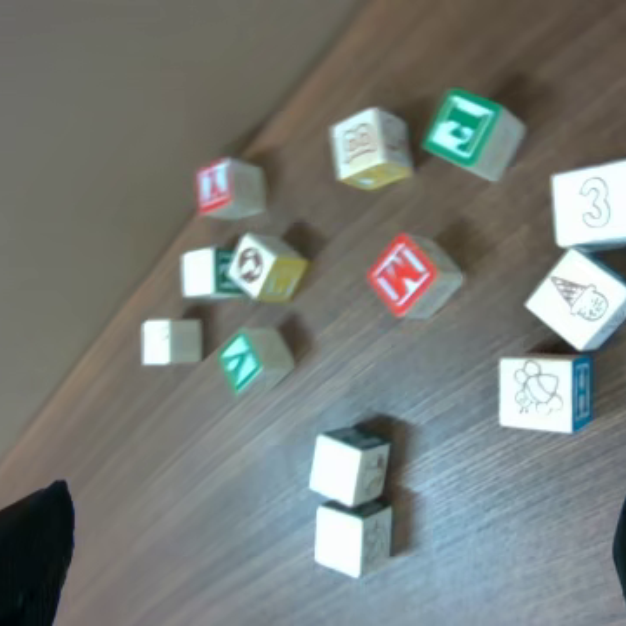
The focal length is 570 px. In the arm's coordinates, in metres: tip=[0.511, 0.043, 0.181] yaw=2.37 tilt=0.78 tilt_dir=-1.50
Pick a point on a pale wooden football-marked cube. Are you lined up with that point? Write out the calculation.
Pale wooden football-marked cube: at (583, 301)
Where the gripper would land if lowered straight down: (591, 415)
Offset right in the picture ≈ 0.001 m
Offset up in the picture ≈ 0.047 m
Picture right, in the arm's axes = (cos(yaw), sin(yaw)) = (cos(2.37), sin(2.37)) = (-0.717, 0.697)
Picture up, in the arm's axes = (-sin(yaw), cos(yaw)) = (-0.697, -0.717)
Move = offset right · picture right + offset up · picture up = 0.001 · (-0.717, 0.697) + 0.047 · (-0.697, -0.717) = (-0.033, -0.033) m
New position = tip + move = (0.511, 0.043) + (-0.033, -0.033) = (0.478, 0.010) m
Length of the move = √((-0.033)² + (-0.033)²) = 0.047 m
Lined up (within 0.02 m)? 0.047 ≥ 0.02, so no
